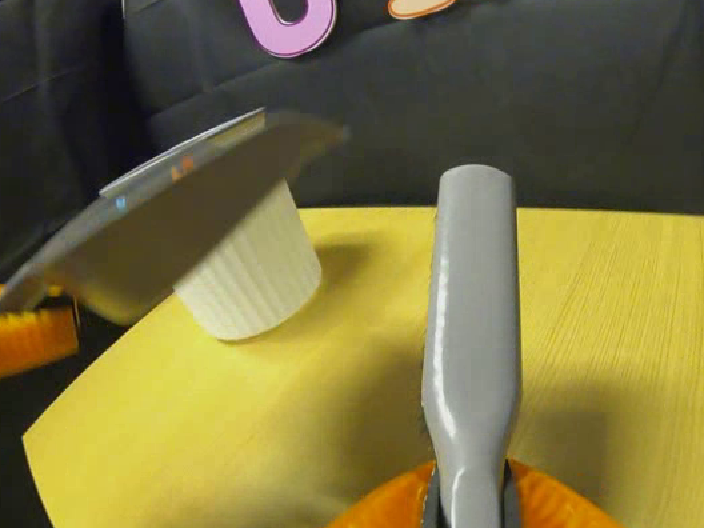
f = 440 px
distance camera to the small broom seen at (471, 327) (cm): 12
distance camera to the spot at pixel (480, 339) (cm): 12
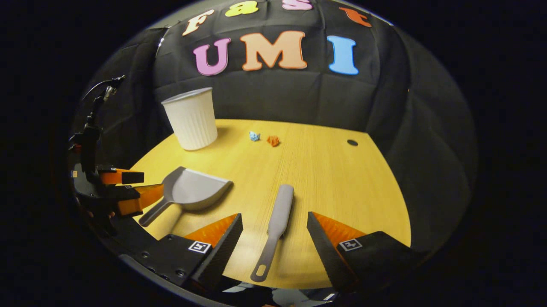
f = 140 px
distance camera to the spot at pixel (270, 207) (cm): 33
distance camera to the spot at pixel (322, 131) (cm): 73
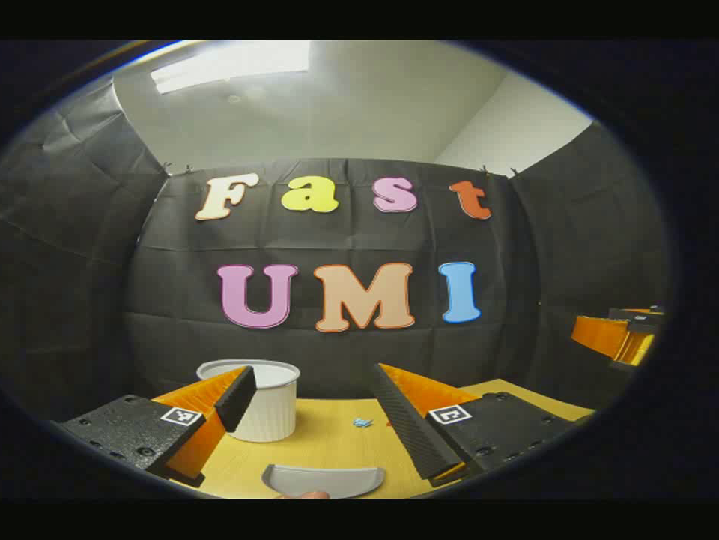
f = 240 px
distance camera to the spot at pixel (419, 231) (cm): 67
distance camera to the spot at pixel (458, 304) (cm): 63
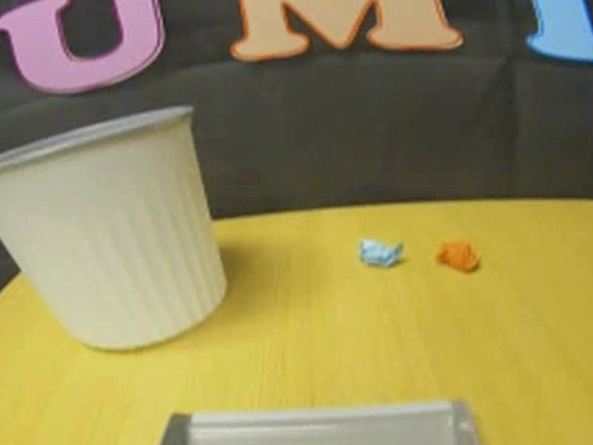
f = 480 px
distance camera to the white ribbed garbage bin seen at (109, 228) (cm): 31
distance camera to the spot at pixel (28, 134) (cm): 53
